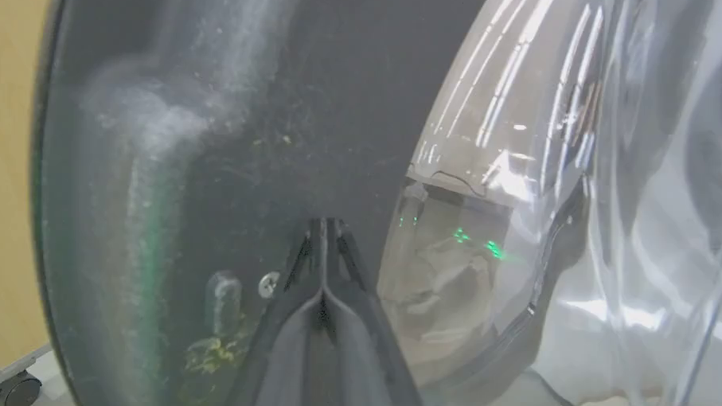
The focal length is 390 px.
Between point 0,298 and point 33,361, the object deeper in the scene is point 33,361.
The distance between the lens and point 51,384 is sixty-six centimetres.
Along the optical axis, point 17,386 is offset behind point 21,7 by sixteen centimetres.
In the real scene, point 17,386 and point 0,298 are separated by nineteen centimetres, point to point.
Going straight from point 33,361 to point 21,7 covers fifty-nine centimetres.
